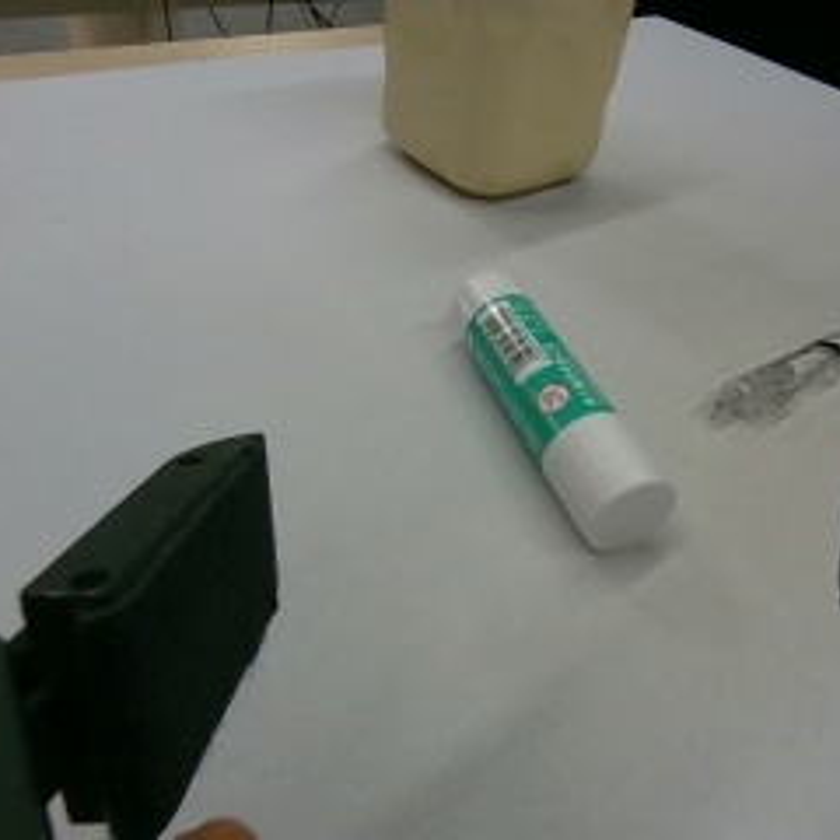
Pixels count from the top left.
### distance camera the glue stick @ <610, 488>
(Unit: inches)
7.3 in.

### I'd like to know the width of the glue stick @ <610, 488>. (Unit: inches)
0.9 in.

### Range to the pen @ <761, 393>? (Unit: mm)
256 mm.

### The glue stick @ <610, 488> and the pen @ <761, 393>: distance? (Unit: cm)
9.6 cm.

